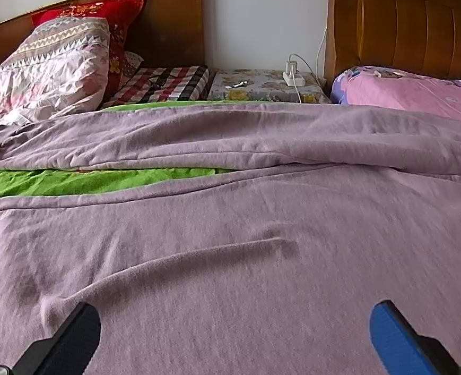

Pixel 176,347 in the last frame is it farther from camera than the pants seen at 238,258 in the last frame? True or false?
false

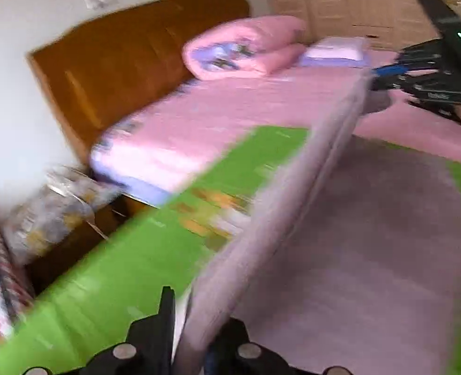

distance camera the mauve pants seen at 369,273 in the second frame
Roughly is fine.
The mauve pants seen at 369,273 in the second frame sits about 32 cm away.

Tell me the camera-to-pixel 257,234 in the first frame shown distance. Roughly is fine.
It's 28 cm away.

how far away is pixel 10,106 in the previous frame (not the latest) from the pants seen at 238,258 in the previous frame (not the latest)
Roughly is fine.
My estimate is 131 cm.

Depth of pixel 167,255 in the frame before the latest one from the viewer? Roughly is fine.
Its depth is about 26 cm.

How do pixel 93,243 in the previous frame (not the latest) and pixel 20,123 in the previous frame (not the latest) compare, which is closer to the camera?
Pixel 93,243 in the previous frame (not the latest) sits closer.

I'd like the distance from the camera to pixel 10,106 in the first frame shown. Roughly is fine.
Roughly 111 cm.

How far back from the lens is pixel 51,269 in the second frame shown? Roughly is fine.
The depth is 102 cm.

